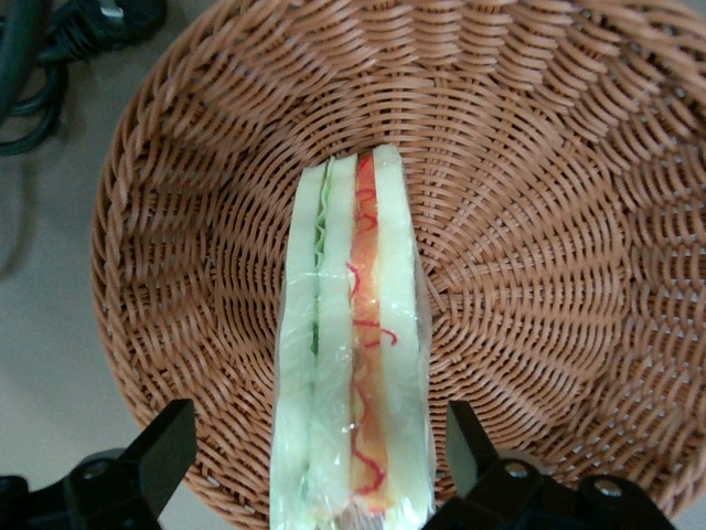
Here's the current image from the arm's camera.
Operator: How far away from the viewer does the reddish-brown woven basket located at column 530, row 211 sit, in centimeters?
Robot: 20.1 centimeters.
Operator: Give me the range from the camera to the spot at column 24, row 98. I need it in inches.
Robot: I'd estimate 9.2 inches.
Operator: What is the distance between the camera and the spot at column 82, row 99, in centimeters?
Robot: I'd estimate 23.3 centimeters.
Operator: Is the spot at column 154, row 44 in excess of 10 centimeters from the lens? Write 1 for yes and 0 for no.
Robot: 1
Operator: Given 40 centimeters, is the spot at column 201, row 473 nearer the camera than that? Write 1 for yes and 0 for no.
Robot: 1
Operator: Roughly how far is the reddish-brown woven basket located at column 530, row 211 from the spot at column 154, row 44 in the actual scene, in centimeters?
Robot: Roughly 20.6 centimeters in a straight line.
